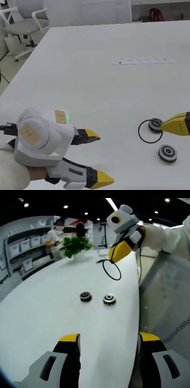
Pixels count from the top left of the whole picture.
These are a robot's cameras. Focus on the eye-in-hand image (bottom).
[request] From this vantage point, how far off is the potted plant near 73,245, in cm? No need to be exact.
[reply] Looks like 75 cm.
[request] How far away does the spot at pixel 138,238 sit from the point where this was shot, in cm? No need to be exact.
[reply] Estimated at 14 cm.
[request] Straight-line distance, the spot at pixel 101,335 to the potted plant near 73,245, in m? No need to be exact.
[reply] They're about 0.84 m apart.
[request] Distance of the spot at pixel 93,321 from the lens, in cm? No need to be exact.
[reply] I'd estimate 23 cm.
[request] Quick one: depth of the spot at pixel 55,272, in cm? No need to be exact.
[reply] About 68 cm.
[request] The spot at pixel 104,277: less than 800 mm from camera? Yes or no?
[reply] Yes
